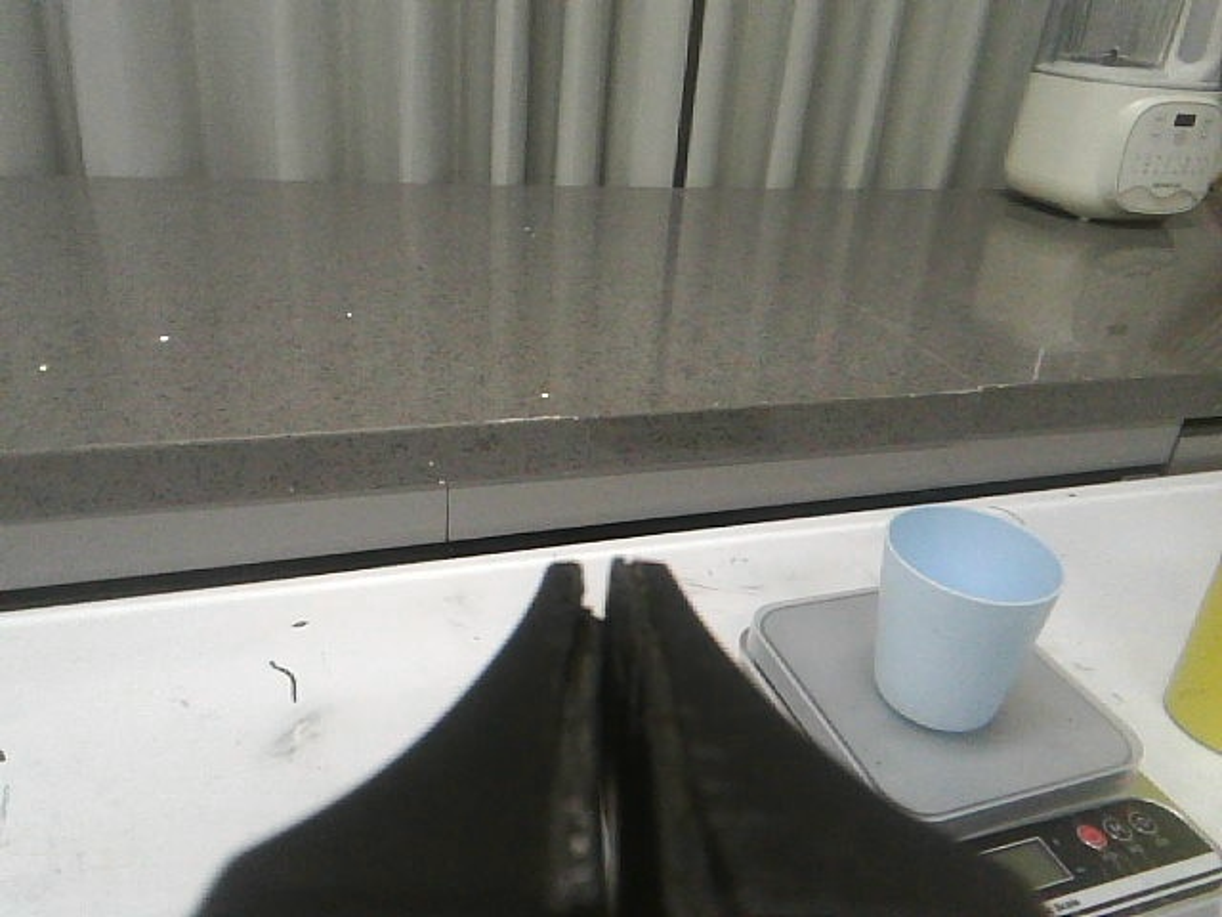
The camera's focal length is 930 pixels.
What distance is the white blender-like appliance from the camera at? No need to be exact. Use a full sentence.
The z-distance from the camera to the white blender-like appliance is 113 cm.

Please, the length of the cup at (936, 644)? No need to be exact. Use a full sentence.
End to end, the cup at (936, 644) spans about 10 cm.

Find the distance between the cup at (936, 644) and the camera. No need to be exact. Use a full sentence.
The camera's distance to the cup at (936, 644) comes out to 40 cm.

